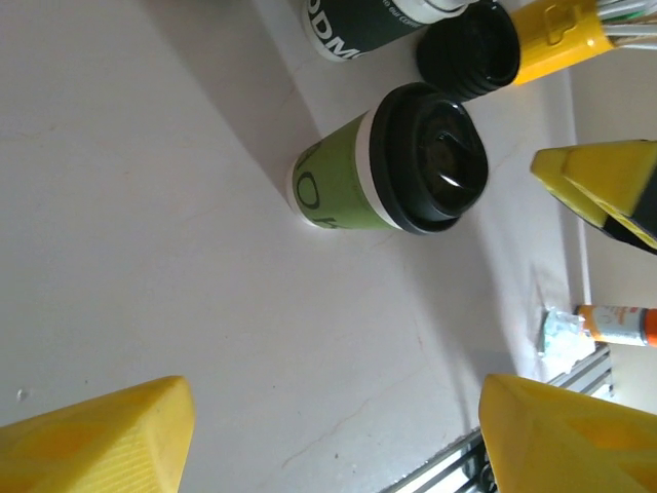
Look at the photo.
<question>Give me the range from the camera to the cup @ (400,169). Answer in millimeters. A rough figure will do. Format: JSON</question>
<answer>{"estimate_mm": 217}</answer>
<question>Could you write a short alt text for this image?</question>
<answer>A yellow-fingered gripper faces a green paper cup with a black lid on a pale surface.</answer>
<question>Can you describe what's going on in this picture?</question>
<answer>A pale, smooth surface is seen from a wrist or gripper camera, with two yellow fingertips at the bottom edge. A green paper cup with a black lid lies in the view, near a dark-coloured cup, a stack of black lids and a yellow container holding thin sticks or straws. Off to the right are another yellow and black object, an orange and white container and some crinkled plastic.</answer>
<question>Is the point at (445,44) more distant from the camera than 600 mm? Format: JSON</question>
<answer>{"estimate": false}</answer>
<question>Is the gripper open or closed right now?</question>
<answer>It's open</answer>
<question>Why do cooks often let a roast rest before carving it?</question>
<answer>Resting helps the meat hold on to its juices, so less runs out when it is cut.</answer>
